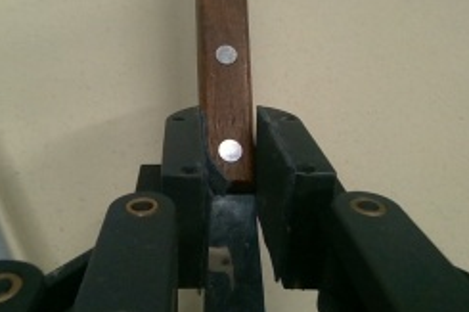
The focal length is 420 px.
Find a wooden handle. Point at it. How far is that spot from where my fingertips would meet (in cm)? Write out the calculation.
Where the fingertips would meet: pixel (224, 145), depth ≈ 11.2 cm
Wooden handle: pixel (223, 31), depth ≈ 10.5 cm
Ahead = object depth - fingertip depth = 10.5 - 11.2 = -0.7 cm
Right of the fingertips ≈ -0.1 cm
Down from the fingertips ≈ -2.9 cm
Total distance = sqrt(ahead^2 + right^2 + down^2) = sqrt((-0.7)^2 + (-0.1)^2 + (-2.9)^2) = 3.0 cm
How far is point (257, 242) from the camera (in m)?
0.094
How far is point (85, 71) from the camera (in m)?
0.135
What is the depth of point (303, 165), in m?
0.078
